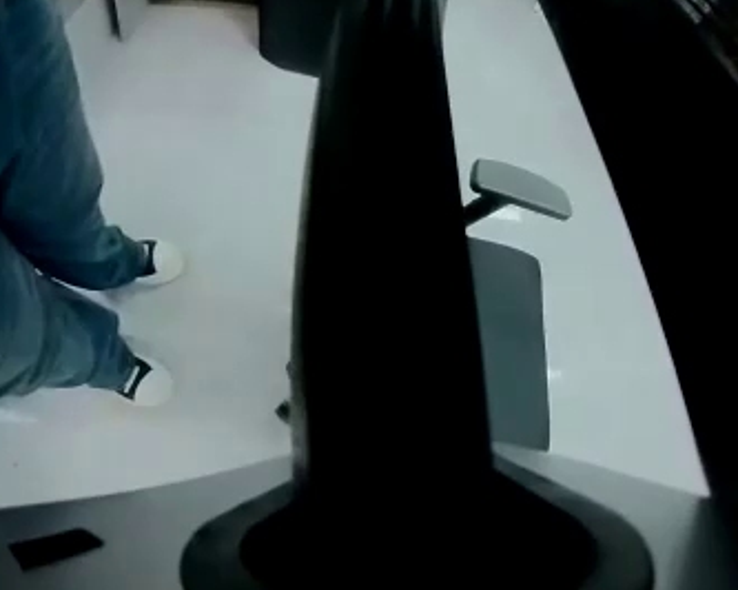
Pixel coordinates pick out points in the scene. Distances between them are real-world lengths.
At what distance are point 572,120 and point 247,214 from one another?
2.295m

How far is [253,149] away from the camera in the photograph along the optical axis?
1.199 metres

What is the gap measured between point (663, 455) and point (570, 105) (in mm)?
2475

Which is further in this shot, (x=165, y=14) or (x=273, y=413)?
(x=165, y=14)

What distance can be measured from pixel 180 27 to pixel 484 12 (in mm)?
2281

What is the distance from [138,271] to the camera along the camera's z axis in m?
0.916

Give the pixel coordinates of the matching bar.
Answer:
(393,165)

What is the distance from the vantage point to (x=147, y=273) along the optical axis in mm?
967

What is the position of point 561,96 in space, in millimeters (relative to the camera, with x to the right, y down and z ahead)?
(1435, -1526, 2048)

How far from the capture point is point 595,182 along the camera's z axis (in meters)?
1.809

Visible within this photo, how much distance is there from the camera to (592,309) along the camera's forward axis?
4.714 ft

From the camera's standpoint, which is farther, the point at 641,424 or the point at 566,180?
the point at 566,180

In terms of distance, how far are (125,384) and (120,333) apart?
189mm

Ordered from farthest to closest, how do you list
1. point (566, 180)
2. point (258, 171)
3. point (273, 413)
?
point (566, 180)
point (258, 171)
point (273, 413)

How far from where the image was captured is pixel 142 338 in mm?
906

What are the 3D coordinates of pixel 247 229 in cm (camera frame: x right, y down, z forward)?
(-41.8, -21.9, 111.4)

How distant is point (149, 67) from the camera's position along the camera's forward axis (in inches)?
45.24

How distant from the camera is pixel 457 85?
1.664 metres
